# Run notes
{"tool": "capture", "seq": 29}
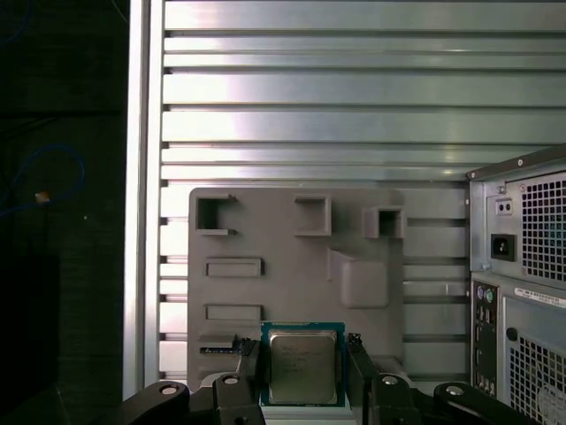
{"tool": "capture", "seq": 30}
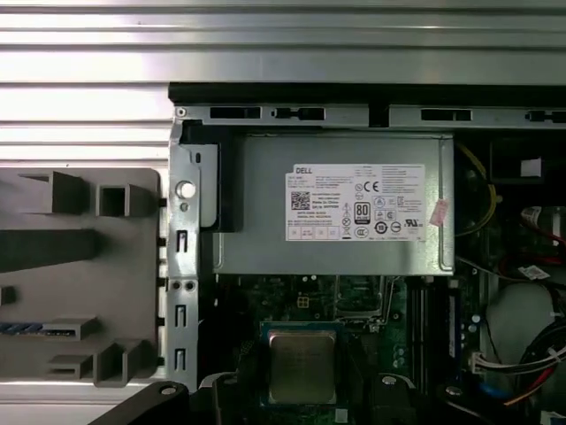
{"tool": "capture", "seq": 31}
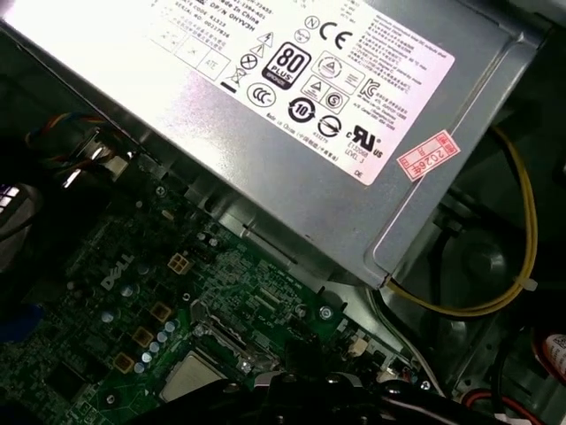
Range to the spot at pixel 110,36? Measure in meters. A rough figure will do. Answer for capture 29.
1.22 m
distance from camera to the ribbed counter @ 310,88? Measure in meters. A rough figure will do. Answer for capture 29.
0.37 m
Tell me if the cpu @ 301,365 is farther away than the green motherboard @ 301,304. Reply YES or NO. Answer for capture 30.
NO
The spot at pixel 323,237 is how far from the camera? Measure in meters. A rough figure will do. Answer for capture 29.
0.35 m
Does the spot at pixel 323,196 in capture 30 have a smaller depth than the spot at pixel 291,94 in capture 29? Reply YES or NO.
YES
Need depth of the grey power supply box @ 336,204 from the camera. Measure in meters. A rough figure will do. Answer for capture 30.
0.19 m
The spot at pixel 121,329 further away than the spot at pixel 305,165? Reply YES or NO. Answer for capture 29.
YES
